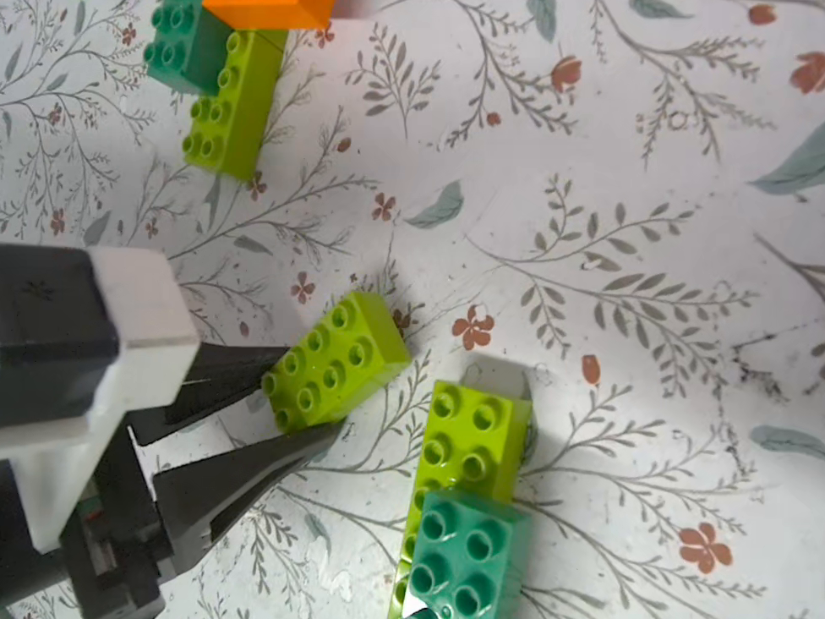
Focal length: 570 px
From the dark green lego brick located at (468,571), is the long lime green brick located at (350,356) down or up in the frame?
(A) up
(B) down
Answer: (A) up
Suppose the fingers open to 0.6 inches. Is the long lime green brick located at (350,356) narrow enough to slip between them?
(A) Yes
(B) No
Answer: (B) No
